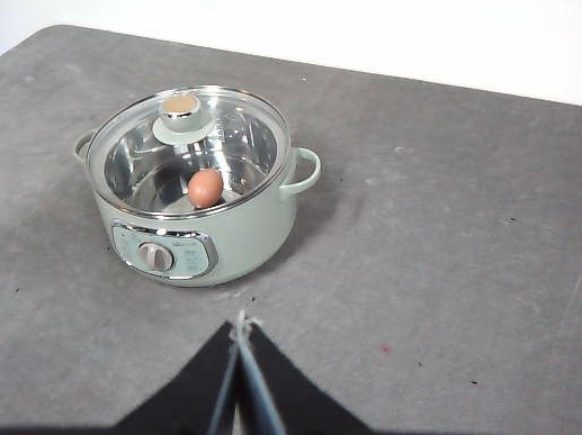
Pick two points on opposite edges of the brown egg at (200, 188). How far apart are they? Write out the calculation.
Actual size ≈ 4.2 cm
Edges: (188, 188), (222, 188)
Size in the image = 222 - 188 = 34 px
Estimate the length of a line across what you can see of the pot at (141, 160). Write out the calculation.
Actual size ≈ 22.7 cm
Edges: (104, 222), (292, 147)
Size in the image = √((292 - 104)² + (222 - 147)²) = 202 px
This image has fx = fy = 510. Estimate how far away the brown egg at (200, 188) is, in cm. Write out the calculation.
Depth = focal length × actual size / size in the image = 510 × 4.2 / 34 = 63.0 cm
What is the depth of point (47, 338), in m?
0.59
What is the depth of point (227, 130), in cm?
63.7
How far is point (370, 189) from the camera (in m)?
0.70
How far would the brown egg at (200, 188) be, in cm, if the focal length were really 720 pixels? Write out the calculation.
Depth = focal length × actual size / size in the image = 720 × 4.2 / 34 = 88.9 cm
